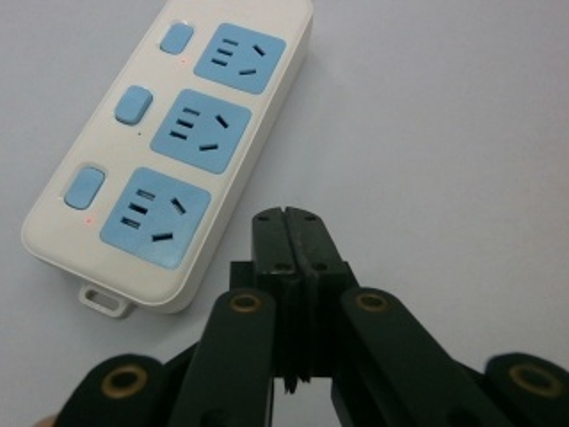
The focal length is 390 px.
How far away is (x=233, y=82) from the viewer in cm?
17.1

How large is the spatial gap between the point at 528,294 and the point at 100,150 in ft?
0.640

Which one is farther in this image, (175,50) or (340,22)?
(340,22)

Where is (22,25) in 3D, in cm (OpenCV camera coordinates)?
(-15.5, -11.1, 21.5)

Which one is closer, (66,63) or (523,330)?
(523,330)

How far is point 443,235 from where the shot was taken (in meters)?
0.184

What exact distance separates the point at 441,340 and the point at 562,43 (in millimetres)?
188

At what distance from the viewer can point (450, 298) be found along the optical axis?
174mm

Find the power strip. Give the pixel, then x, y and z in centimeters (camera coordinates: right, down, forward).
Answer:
(169,152), at (-4.8, -2.6, 15.7)

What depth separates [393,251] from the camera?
180 mm

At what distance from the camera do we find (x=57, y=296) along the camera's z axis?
16.1 centimetres

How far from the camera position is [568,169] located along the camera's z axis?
0.202 m

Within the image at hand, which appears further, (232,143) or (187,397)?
(232,143)

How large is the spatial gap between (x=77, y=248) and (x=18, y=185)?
2.75 inches

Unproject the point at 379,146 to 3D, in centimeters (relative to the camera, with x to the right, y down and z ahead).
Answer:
(4.7, -3.4, 19.9)

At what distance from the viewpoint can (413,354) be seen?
0.061m

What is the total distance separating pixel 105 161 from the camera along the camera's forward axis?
6.08 inches
